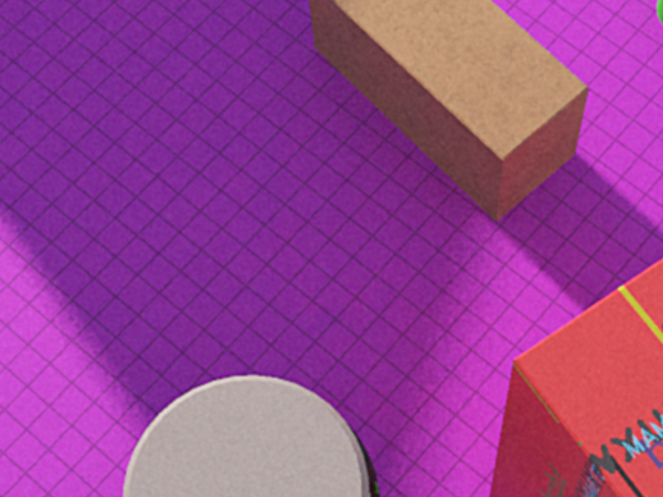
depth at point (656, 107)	24.5 inches.
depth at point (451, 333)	23.2 inches.
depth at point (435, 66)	22.5 inches.
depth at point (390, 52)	22.7 inches.
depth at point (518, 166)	22.6 inches.
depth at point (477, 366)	22.9 inches.
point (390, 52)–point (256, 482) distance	8.1 inches.
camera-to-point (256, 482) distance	17.0 inches.
